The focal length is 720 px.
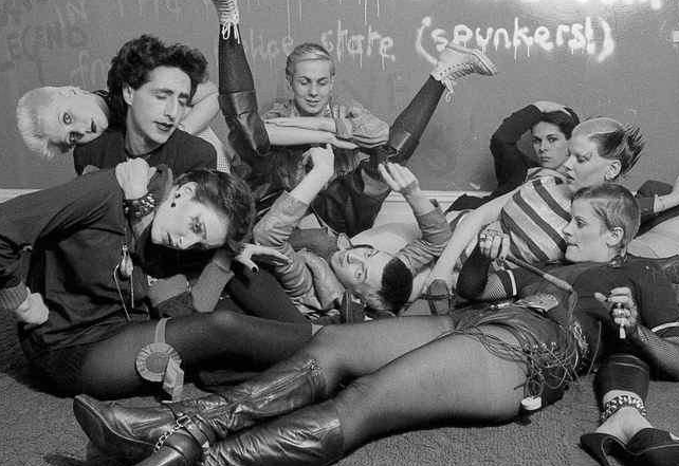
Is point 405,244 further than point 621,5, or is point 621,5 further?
point 621,5

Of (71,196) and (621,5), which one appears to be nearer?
(71,196)

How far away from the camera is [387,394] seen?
1.60 m

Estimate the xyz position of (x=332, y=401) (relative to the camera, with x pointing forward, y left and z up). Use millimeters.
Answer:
(1574, 14, -363)

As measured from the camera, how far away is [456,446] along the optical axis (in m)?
1.73

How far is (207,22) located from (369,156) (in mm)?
1331

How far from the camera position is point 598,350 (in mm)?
1941

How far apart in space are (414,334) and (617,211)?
0.70 metres

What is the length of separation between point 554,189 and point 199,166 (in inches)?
47.2

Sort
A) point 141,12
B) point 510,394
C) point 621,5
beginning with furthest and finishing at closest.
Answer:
point 141,12
point 621,5
point 510,394

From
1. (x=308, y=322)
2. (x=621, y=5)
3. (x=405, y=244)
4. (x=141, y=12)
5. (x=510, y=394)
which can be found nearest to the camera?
(x=510, y=394)

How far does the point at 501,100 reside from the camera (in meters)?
3.48

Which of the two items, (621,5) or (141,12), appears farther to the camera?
(141,12)

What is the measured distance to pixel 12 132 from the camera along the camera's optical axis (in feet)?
13.6

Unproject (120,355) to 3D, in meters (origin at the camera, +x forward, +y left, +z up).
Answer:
(1.86, 0.55, -0.31)

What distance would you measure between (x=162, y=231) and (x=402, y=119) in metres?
1.28

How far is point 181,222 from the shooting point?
187 centimetres

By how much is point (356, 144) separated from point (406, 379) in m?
1.54

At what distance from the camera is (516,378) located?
1712 millimetres

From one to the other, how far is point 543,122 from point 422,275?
2.94ft

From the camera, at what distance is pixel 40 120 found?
2.15m

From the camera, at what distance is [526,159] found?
296 centimetres

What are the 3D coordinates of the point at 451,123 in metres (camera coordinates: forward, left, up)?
(3.56, -0.56, 0.55)
